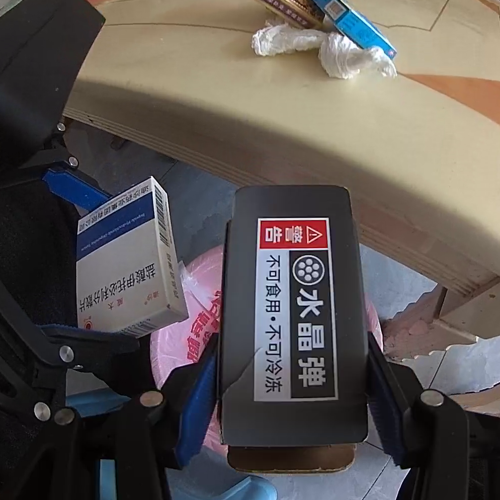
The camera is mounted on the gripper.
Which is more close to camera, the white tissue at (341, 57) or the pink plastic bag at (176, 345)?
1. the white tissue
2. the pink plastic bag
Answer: 1
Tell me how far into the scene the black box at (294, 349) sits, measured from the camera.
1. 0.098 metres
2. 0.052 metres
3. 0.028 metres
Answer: 1
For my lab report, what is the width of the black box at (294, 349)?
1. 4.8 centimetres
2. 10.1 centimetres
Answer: 1
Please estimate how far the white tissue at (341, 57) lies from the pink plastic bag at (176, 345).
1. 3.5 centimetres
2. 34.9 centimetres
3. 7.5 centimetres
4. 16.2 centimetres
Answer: 2
